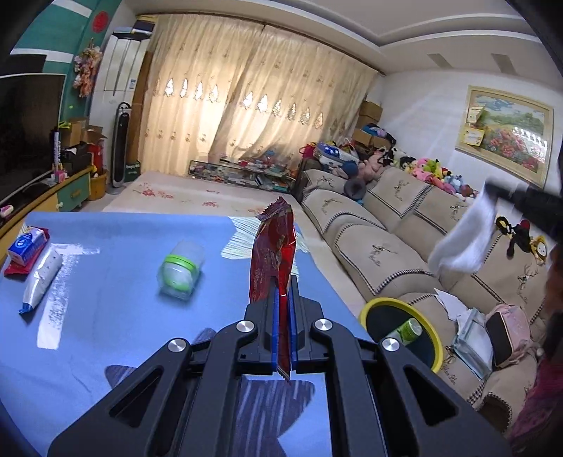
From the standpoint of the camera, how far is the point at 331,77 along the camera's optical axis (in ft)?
7.512

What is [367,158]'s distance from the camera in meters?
2.388

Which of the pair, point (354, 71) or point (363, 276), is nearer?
point (363, 276)

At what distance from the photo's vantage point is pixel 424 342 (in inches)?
15.58

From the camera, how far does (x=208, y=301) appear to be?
0.885 feet

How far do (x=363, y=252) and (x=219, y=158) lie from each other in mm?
2173

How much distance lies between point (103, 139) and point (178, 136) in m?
1.008

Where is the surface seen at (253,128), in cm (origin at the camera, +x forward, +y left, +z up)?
(256.0, 33.8, 134.8)

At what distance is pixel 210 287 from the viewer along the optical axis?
293 mm

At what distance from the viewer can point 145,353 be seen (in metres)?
0.172

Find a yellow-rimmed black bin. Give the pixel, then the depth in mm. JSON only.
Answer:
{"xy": [383, 309], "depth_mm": 459}

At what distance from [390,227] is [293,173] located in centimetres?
149.5

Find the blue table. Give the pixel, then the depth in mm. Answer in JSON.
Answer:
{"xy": [106, 281], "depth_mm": 226}

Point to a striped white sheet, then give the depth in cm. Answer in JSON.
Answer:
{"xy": [242, 243], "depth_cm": 40.5}

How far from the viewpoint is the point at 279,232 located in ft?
0.411

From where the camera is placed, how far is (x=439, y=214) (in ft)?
4.437

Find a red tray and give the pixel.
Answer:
[20, 269]

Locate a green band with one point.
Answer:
[181,260]

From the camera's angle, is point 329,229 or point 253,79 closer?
point 329,229

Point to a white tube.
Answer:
[42, 277]

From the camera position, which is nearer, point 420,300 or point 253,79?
point 420,300

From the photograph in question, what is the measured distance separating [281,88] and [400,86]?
1.613 metres

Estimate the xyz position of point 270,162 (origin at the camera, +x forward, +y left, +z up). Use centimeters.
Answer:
(272.7, 11.6, 91.1)
